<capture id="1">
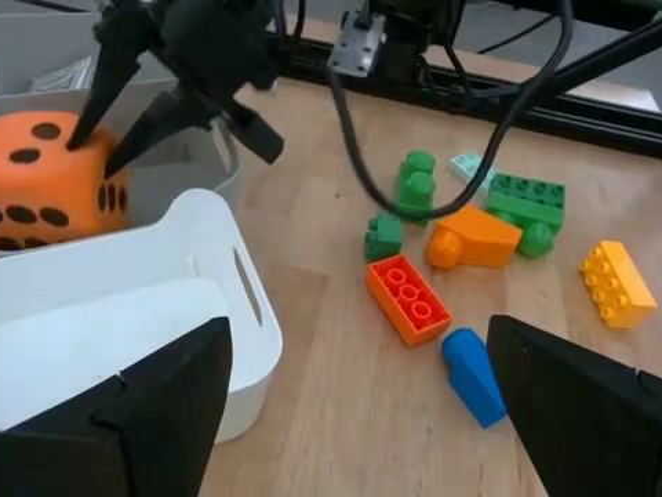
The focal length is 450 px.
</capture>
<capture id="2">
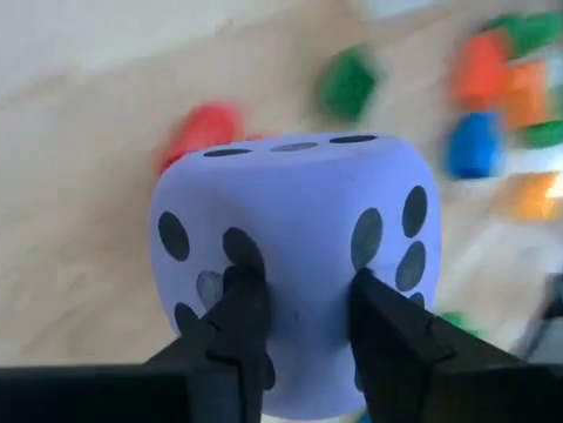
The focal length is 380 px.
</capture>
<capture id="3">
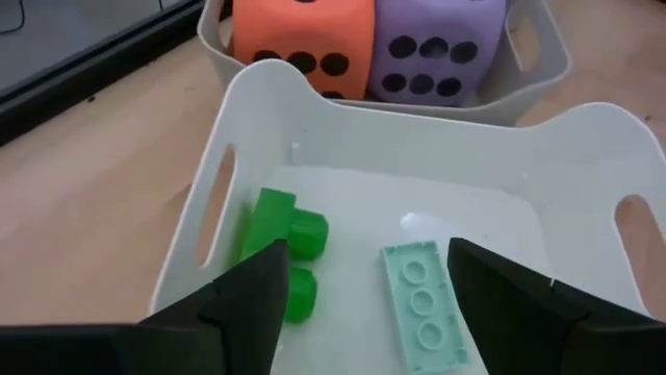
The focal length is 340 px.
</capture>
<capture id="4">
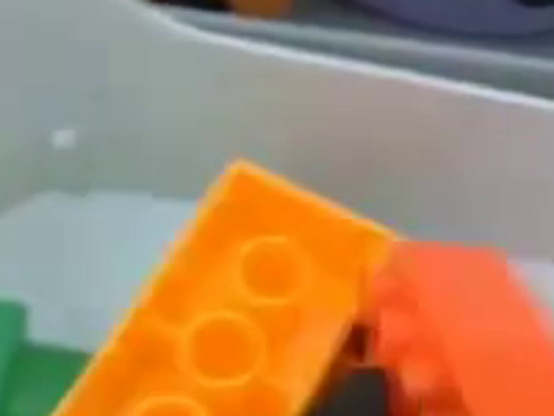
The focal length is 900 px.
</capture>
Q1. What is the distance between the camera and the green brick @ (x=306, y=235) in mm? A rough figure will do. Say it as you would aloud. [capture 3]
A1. one hundred seventy millimetres

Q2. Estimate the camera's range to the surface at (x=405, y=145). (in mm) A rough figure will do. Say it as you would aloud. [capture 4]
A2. one hundred seventy-five millimetres

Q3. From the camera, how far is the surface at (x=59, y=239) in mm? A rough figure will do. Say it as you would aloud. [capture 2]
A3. one hundred seventy-two millimetres

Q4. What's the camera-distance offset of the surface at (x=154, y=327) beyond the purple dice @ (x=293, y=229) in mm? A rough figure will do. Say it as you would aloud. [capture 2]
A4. one hundred eight millimetres

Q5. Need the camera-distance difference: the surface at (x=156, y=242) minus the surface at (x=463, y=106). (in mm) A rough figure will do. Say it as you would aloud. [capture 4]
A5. thirty-three millimetres

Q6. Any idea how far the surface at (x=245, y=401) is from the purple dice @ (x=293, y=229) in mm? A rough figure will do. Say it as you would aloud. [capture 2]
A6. forty millimetres

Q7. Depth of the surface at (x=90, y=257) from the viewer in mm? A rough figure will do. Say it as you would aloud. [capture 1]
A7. two hundred seventy millimetres

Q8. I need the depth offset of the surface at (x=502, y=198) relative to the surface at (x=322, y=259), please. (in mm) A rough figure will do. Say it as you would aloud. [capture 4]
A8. thirty-two millimetres

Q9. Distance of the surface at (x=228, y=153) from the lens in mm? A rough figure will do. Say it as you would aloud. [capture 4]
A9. one hundred eighty-four millimetres

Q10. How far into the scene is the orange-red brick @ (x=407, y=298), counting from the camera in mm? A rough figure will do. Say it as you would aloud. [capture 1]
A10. three hundred fifteen millimetres

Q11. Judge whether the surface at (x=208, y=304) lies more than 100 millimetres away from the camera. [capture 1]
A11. yes

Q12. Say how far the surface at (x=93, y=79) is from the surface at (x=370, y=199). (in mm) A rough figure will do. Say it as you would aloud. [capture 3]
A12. two hundred fifteen millimetres

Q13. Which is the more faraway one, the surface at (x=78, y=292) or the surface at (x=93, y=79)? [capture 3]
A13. the surface at (x=93, y=79)

